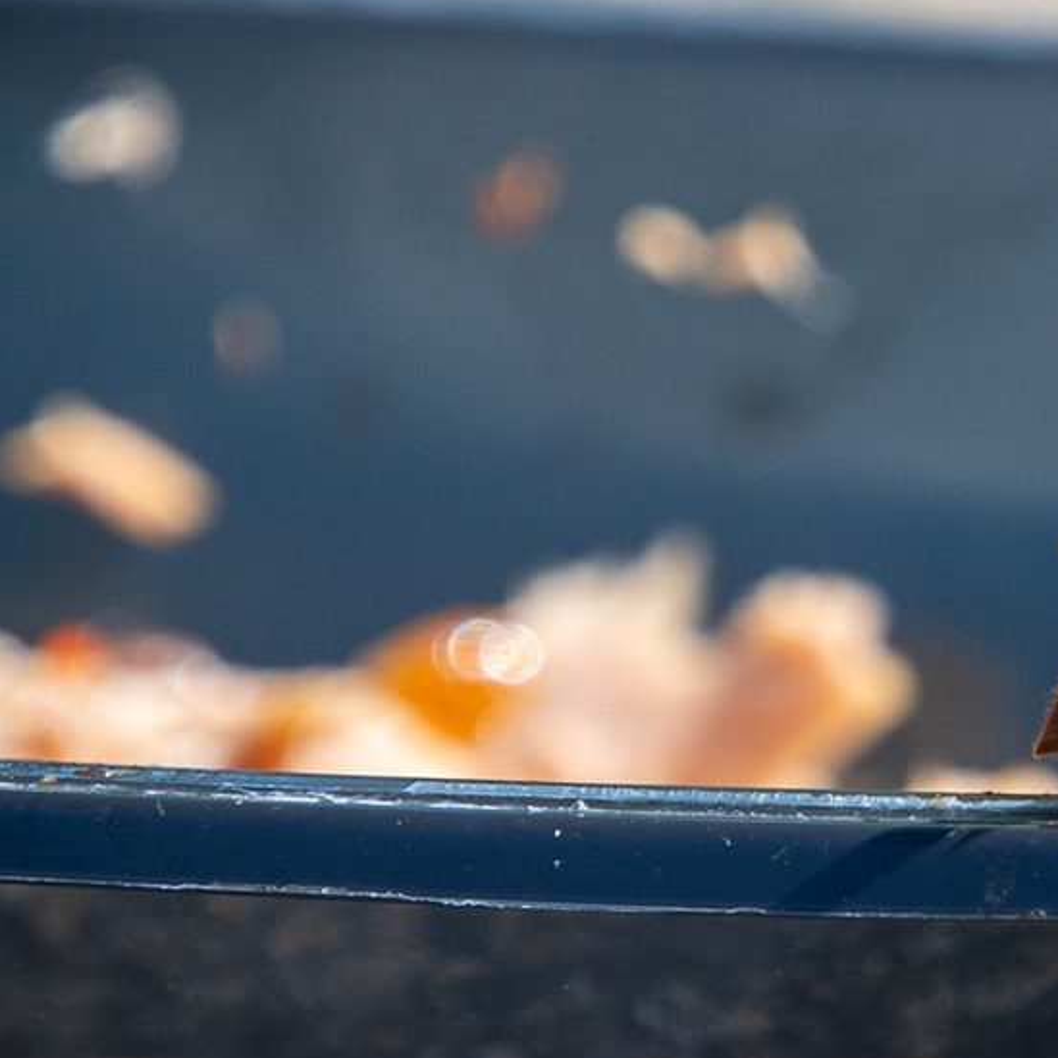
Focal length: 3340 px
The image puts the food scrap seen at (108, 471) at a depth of sixteen centimetres.
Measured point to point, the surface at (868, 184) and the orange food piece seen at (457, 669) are three centimetres apart.
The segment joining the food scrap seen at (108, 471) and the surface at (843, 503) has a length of three centimetres.
